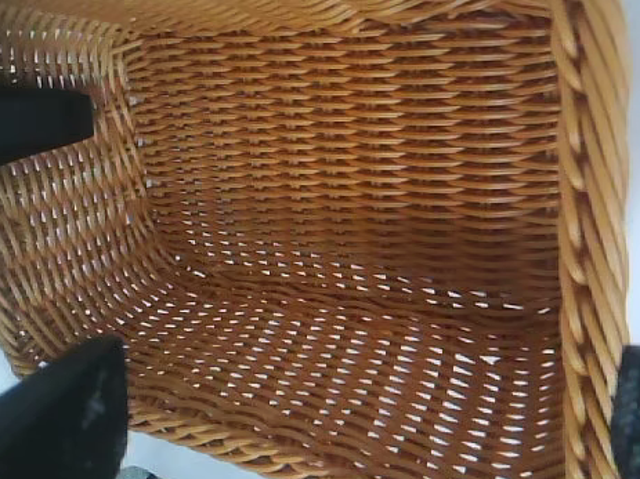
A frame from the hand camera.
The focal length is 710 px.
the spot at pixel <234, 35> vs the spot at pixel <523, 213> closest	spot at pixel <523, 213>
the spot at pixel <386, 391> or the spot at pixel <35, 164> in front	spot at pixel <386, 391>
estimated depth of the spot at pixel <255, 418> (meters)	0.271
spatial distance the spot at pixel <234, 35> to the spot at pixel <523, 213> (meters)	0.143
